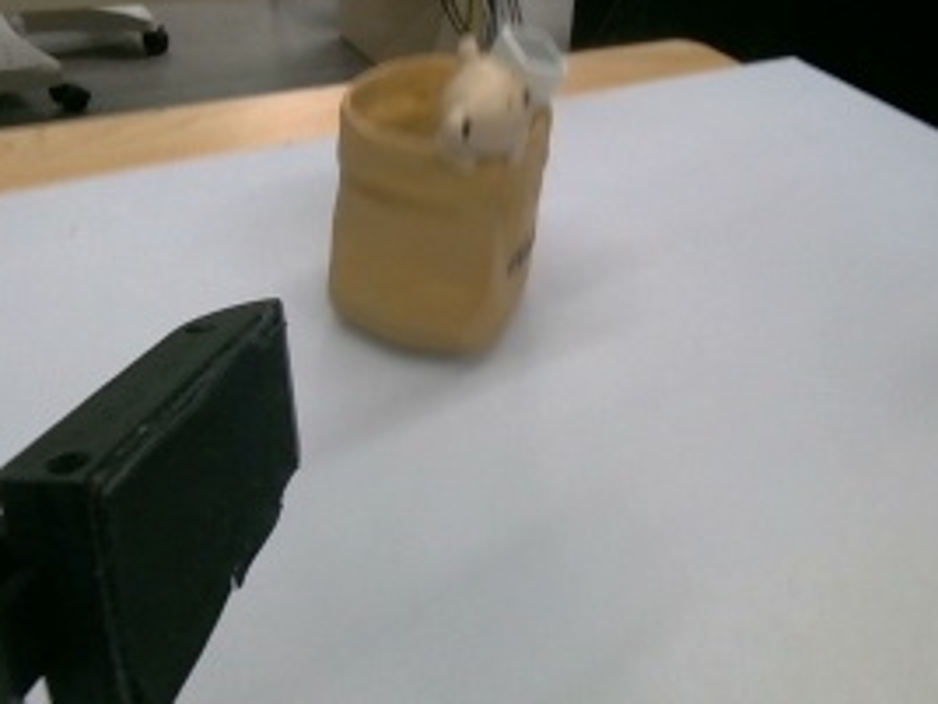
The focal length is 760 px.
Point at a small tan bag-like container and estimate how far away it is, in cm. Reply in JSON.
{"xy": [432, 222], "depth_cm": 23.2}
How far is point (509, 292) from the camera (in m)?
0.263
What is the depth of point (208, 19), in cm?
202.8
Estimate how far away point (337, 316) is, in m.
0.272
